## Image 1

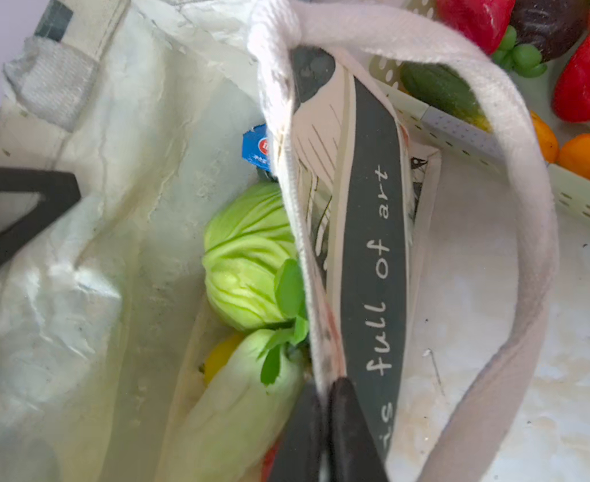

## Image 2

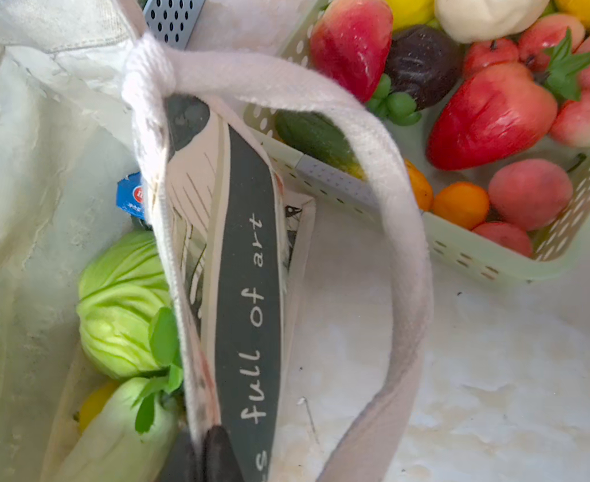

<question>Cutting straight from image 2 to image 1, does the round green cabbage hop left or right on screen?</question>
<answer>right</answer>
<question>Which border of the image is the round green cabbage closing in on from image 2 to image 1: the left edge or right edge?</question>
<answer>right edge</answer>
